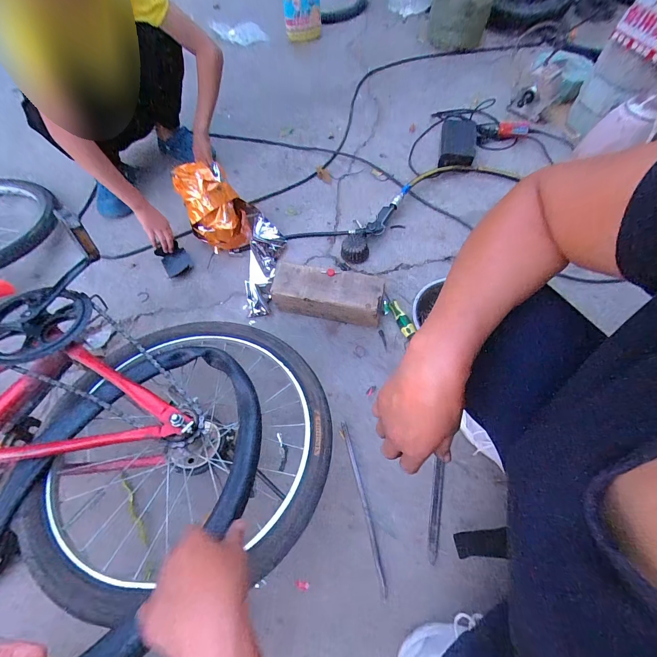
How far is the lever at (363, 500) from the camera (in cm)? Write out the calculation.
Edge pixels: (343, 422), (387, 598)
True size ≈ 35.2 cm
Size in pixels = √((387 - 343)² + (598 - 422)²) = 181 px
Focal length ≈ 320 px
Depth = focal length · true size / size in pixels = 320 · 35.2 / 181 = 62.2 cm
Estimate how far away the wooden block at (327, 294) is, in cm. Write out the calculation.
Edge pixels: (272, 282), (382, 303)
True size ≈ 26.1 cm
Size in pixels = √((382 - 272)² + (303 - 282)²) = 112 px
Depth = focal length · true size / size in pixels = 320 · 26.1 / 112 = 74.6 cm
